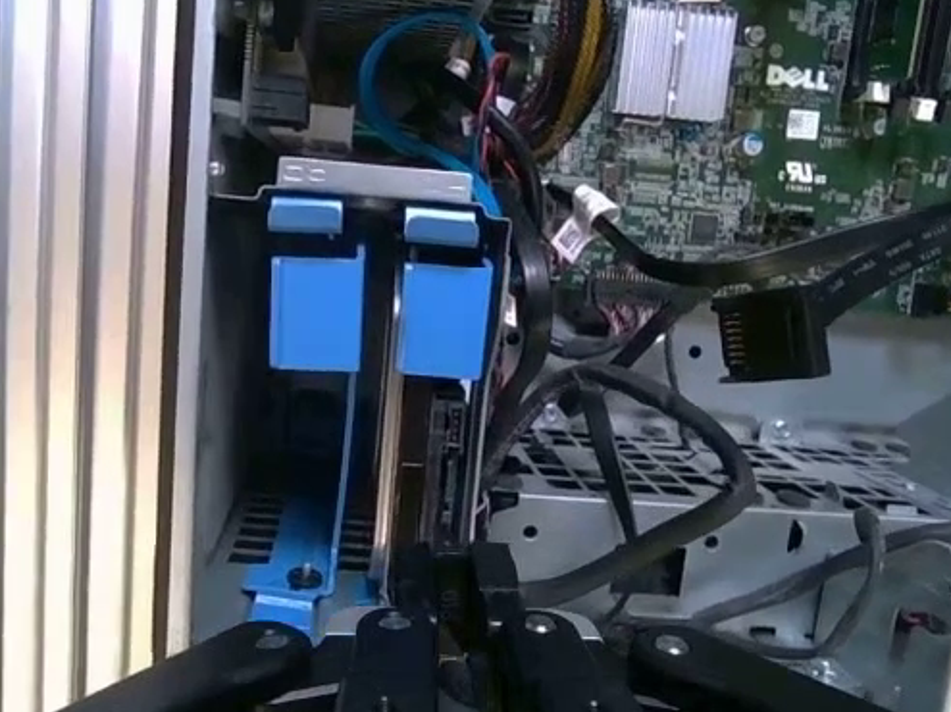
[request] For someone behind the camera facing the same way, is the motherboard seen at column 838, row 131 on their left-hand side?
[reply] no
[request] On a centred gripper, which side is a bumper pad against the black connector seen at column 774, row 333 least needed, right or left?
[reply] left
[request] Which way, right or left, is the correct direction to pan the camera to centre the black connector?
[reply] right
